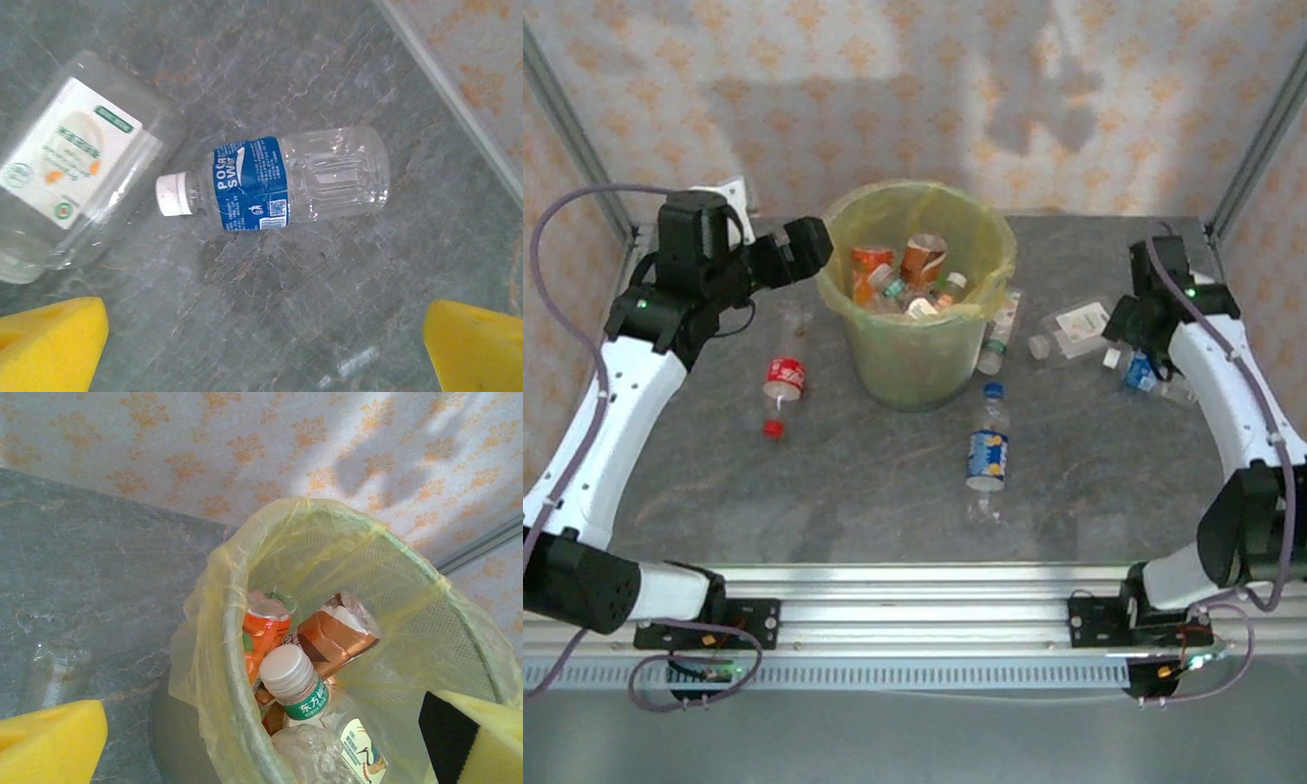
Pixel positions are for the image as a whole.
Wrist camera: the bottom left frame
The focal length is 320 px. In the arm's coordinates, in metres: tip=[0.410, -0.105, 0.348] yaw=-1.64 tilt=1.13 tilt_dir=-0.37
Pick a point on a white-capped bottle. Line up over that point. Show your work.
White-capped bottle: at (304, 696)
Going straight down, the gripper lands at: (96, 777)
Offset right in the picture ≈ 0.106 m
Offset up in the picture ≈ 0.045 m
Picture right, in the arm's axes = (cos(yaw), sin(yaw)) = (cos(-1.64), sin(-1.64)) = (-0.069, -0.998)
Picture up, in the arm's axes = (-sin(yaw), cos(yaw)) = (0.998, -0.069)
Move = offset right × picture right + offset up × picture up = 0.106 × (-0.069, -0.998) + 0.045 × (0.998, -0.069) = (0.038, -0.109) m
Goal = tip + move = (0.410, -0.105) + (0.038, -0.109) = (0.448, -0.214) m
Distance to move = √(0.038² + (-0.109)²) = 0.115 m
Lined up before the move (within 0.02 m)? 0.115 ≥ 0.02, so no
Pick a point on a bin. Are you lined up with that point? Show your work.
Bin: at (214, 637)
Going straight down, the gripper lands at: (96, 777)
Offset right in the picture ≈ 0.010 m
Offset up in the picture ≈ 0.051 m
Picture right, in the arm's axes = (cos(yaw), sin(yaw)) = (cos(-1.64), sin(-1.64)) = (-0.069, -0.998)
Picture up, in the arm's axes = (-sin(yaw), cos(yaw)) = (0.998, -0.069)
Move = offset right × picture right + offset up × picture up = 0.010 × (-0.069, -0.998) + 0.051 × (0.998, -0.069) = (0.050, -0.013) m
Goal = tip + move = (0.410, -0.105) + (0.050, -0.013) = (0.460, -0.118) m
Distance to move = √(0.050² + (-0.013)²) = 0.052 m
Lined up (within 0.02 m)? 0.052 ≥ 0.02, so no
